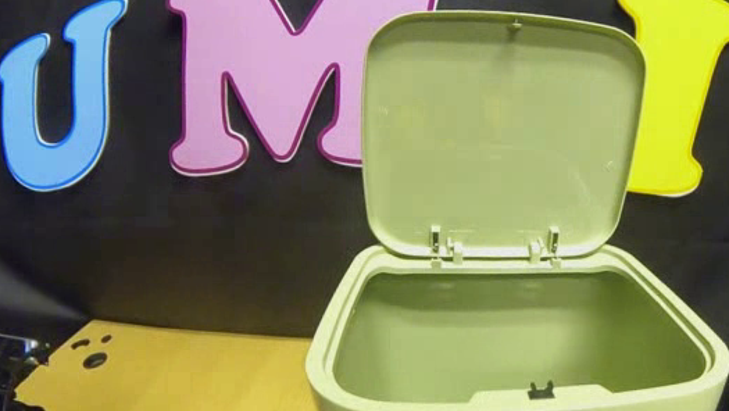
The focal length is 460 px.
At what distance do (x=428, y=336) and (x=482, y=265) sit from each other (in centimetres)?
9.5

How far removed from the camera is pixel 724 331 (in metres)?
0.502

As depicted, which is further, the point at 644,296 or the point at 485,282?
the point at 485,282

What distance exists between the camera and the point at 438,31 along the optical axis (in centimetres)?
26.8

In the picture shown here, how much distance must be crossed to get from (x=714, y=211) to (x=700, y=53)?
23.7cm

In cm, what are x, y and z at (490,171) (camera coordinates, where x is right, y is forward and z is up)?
(8.5, 29.8, 2.7)

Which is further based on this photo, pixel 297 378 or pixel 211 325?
pixel 211 325

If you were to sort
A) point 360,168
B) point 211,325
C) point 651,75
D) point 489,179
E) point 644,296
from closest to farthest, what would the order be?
1. point 644,296
2. point 489,179
3. point 651,75
4. point 360,168
5. point 211,325

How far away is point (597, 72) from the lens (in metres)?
0.258

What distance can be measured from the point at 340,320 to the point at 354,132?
31.8 centimetres

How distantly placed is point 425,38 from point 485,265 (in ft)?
0.612

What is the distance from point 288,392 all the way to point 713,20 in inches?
30.77

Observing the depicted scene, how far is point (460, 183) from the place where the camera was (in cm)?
30.5

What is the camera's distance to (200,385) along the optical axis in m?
0.634

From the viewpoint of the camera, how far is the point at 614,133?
27.0cm

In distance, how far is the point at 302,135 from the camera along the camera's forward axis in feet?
1.715

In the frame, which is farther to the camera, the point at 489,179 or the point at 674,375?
the point at 489,179

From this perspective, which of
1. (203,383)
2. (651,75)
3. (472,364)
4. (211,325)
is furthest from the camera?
(211,325)

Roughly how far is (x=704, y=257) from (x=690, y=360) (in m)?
0.419

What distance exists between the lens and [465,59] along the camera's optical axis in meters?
0.273

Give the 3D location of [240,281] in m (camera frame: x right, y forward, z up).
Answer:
(-0.196, 0.667, -0.120)

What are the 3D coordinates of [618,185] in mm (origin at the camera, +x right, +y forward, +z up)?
(178, 283, 22)

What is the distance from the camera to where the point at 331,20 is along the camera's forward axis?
459mm
